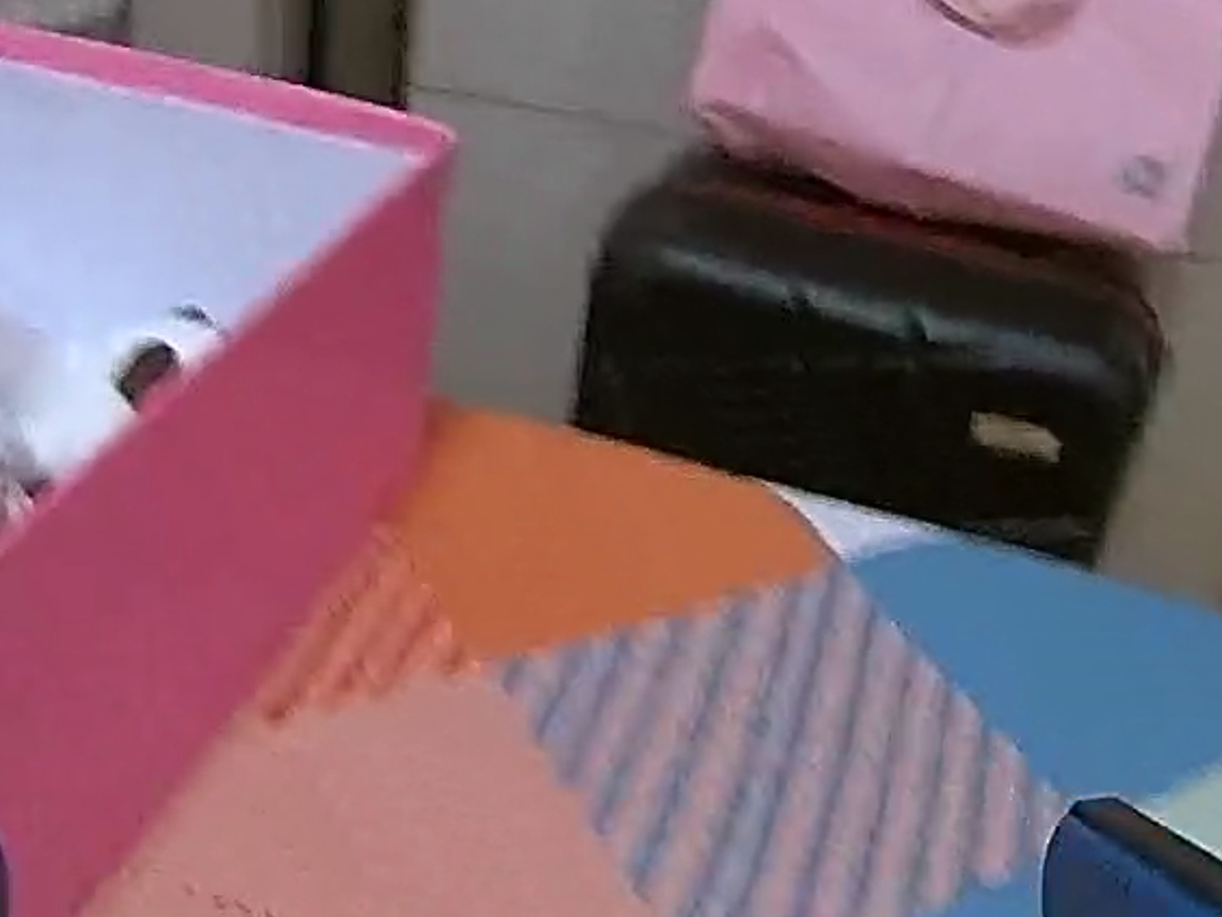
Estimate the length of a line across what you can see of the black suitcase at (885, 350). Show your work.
Actual size ≈ 34.6 cm
Edge pixels: (590, 276), (1147, 417)
Size in the image = √((1147 − 590)² + (417 − 276)²) = 575 px
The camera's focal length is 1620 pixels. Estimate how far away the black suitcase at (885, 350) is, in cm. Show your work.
Depth = focal length × actual size ÷ size in the image = 1620 × 34.6 ÷ 575 = 97.5 cm
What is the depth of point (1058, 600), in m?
0.47
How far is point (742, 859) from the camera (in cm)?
36.7
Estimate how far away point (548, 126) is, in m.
1.16
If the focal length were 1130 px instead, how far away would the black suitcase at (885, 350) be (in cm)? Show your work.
Depth = focal length × actual size ÷ size in the image = 1130 × 34.6 ÷ 575 = 68.0 cm
